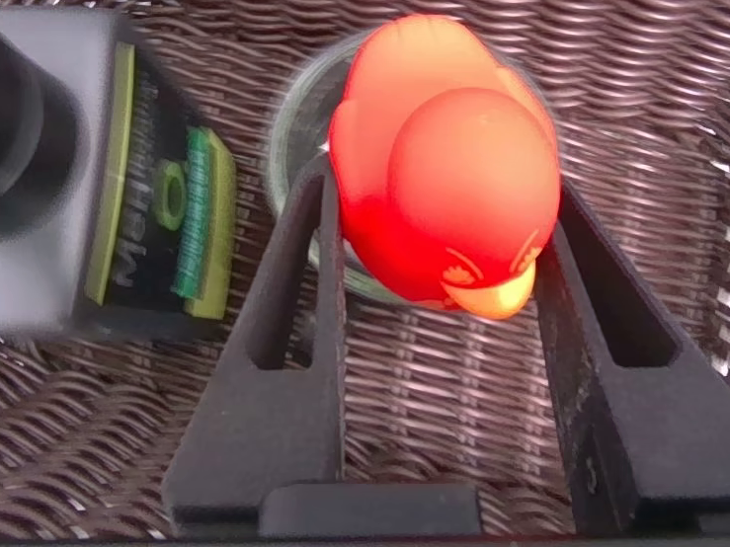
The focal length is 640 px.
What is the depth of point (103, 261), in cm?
11.7
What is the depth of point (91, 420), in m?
0.19
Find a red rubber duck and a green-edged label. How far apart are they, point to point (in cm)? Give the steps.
Red rubber duck: pixel (446, 163), depth: about 9.4 cm
Green-edged label: pixel (152, 198), depth: about 13.6 cm
Gap across the image: about 5.9 cm
Depth gap = 13.6 - 9.4 = 4.2 cm
Straight-line distance = sqrt(gap across the image^2 + depth gap^2) = sqrt(5.9^2 + 4.2^2) = 7.2 cm
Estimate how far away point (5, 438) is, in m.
0.17
